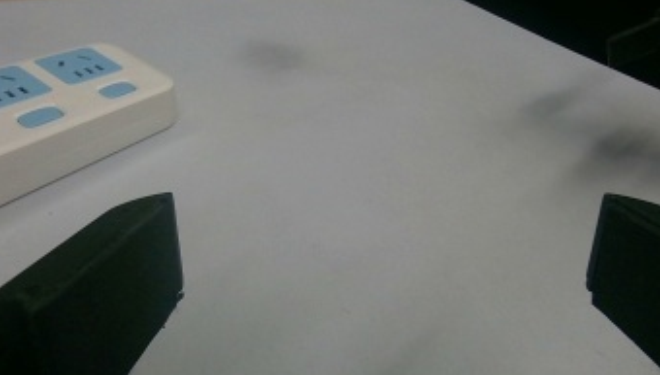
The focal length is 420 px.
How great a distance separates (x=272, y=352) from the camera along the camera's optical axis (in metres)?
0.177

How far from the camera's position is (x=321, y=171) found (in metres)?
0.267

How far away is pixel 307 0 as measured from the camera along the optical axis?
47.8 cm

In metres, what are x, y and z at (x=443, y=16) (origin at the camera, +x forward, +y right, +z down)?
(0.537, 0.148, -0.222)

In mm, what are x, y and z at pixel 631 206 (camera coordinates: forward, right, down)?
(76, 57, 4)

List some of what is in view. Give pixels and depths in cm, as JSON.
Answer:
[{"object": "power strip", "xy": [22, 121], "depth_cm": 20.4}]

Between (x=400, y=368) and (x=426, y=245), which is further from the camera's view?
(x=426, y=245)

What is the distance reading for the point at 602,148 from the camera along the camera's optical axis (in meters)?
0.363

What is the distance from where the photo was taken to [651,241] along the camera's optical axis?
7.0 cm

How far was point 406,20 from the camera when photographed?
0.497 meters

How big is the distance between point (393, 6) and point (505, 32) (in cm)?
15.4

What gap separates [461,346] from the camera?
19.5cm

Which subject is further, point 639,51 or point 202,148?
point 639,51

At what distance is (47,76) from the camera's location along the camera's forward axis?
0.233 meters

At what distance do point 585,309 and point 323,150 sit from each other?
18.1cm

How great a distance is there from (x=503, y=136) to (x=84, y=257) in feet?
1.111

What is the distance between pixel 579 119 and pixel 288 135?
0.956 feet
